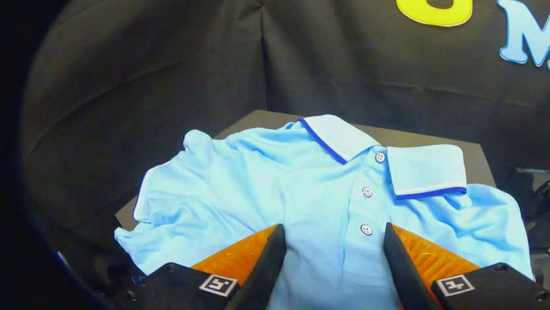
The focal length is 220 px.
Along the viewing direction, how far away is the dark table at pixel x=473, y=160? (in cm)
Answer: 17.7 cm
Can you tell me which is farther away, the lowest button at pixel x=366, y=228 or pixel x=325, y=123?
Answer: pixel x=325, y=123
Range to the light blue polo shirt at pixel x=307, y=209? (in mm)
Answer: 165 mm
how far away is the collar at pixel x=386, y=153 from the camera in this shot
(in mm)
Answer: 183 mm
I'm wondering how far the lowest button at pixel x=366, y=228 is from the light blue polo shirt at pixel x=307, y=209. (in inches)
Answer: 1.9 in
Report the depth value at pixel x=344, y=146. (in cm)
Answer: 20.8 cm
